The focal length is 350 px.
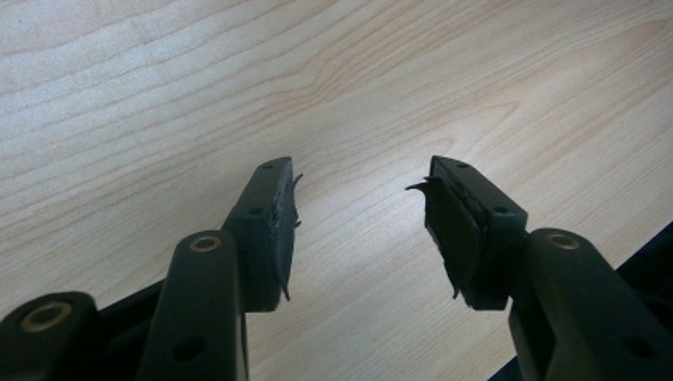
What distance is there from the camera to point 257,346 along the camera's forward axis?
15.7cm

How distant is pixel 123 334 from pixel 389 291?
130 millimetres

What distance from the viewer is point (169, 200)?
0.147 metres

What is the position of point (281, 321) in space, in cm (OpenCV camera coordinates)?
(-2.6, 6.1, 16.0)

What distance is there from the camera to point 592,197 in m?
0.214

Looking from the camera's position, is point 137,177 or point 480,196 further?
point 137,177

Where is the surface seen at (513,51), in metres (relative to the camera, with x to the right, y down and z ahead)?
(0.103, -0.081, 0.199)

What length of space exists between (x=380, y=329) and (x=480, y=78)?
0.480 ft

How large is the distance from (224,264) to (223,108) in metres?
0.103

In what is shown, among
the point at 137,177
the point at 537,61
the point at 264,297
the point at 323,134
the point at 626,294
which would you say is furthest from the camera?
the point at 537,61

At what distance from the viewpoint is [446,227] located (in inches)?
3.86

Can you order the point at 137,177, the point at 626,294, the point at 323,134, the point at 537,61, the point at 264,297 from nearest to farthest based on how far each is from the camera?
1. the point at 626,294
2. the point at 264,297
3. the point at 137,177
4. the point at 323,134
5. the point at 537,61

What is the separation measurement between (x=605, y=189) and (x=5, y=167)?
0.310 m

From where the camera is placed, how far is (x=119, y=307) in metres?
0.069

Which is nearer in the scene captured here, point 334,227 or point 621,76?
point 334,227

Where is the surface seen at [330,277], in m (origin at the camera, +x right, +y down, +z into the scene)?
(-0.003, 0.042, 0.167)

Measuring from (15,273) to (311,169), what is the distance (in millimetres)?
124

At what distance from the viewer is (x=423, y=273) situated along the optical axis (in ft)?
0.591

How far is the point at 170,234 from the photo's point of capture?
0.147 meters

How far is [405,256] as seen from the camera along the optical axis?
178 millimetres

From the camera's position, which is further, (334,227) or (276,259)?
(334,227)

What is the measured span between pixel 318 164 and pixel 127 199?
0.083 metres

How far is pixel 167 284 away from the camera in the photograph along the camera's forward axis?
0.208 feet
